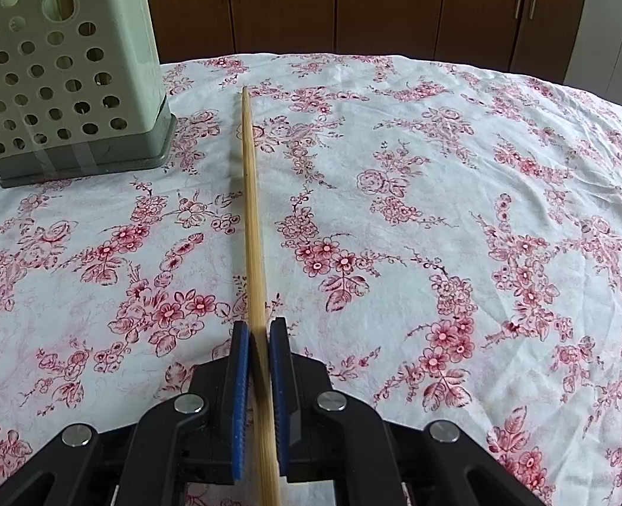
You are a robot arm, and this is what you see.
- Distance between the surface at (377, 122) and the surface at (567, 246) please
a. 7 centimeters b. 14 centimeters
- b.
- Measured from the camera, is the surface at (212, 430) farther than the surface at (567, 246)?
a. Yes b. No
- b.
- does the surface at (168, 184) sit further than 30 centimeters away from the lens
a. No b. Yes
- a.
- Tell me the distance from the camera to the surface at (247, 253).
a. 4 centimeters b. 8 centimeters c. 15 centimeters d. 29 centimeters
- c.
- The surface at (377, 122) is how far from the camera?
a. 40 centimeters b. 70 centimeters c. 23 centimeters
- c.
